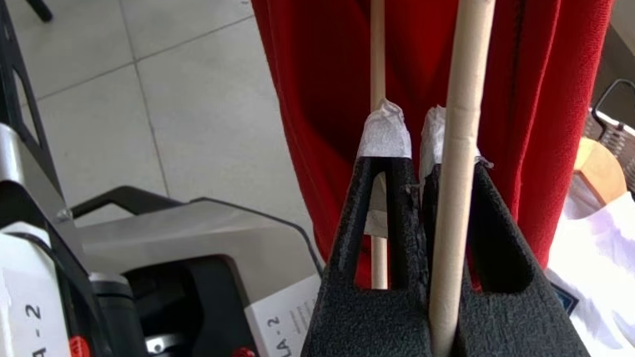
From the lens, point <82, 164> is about 1096 millimeters away.
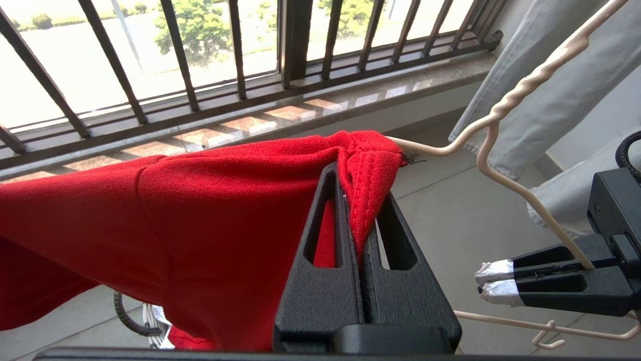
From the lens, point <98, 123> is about 789 millimeters away.
